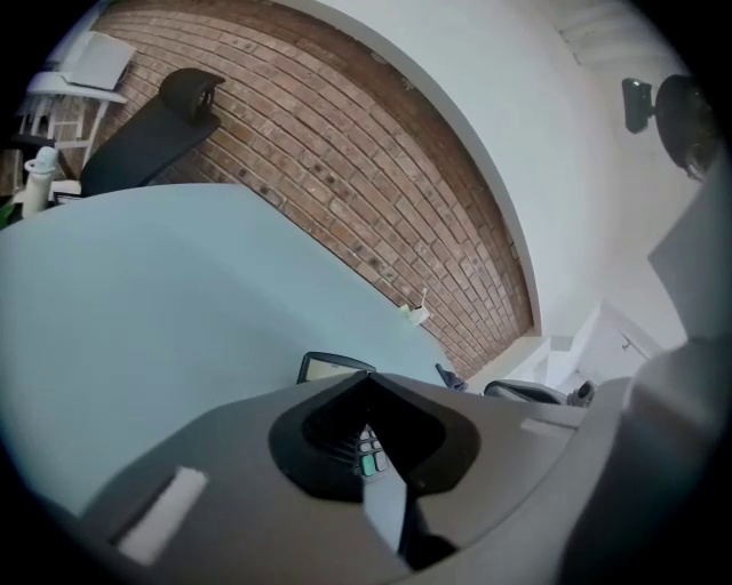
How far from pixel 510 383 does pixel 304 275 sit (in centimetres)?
43.4

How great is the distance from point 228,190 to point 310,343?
51.3cm

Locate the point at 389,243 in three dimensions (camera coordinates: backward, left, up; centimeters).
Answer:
(-70.3, -9.9, 19.4)

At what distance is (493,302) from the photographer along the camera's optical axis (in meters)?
0.97

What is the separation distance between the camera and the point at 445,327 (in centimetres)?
100.3

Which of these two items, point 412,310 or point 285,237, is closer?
point 285,237

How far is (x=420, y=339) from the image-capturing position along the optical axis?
74.5 centimetres

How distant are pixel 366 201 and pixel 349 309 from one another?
41.7 centimetres

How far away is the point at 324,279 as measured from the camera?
474 mm

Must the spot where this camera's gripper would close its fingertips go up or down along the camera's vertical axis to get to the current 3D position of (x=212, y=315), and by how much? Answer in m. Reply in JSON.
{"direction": "up", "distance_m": 0.022}

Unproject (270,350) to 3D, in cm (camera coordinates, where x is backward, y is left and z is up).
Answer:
(-20.2, 12.4, -7.9)

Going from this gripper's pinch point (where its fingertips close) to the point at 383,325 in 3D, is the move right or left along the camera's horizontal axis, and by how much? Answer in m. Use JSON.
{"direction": "right", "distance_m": 0.052}

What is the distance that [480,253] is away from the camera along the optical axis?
2.563 feet

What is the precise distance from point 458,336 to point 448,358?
0.752 feet

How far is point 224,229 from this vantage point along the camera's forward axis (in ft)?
0.93

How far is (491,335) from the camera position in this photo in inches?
45.11

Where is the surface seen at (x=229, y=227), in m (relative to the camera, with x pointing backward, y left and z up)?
(-0.296, 0.287, 0.131)

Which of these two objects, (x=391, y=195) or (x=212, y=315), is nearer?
(x=212, y=315)

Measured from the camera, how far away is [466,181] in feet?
1.98

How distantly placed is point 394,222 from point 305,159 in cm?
40.6

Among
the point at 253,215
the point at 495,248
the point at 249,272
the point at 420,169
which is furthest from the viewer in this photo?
the point at 495,248

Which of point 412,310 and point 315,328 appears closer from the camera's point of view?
point 315,328

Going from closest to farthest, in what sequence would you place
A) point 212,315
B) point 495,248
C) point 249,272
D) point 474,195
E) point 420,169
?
point 212,315 → point 249,272 → point 420,169 → point 474,195 → point 495,248

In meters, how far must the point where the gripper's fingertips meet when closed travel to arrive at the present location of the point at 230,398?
0.15

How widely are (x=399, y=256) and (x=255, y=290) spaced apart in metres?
0.60

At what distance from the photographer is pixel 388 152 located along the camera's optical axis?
529 mm

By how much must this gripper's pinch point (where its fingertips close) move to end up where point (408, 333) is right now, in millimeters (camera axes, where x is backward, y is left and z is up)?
(-580, -171, -125)
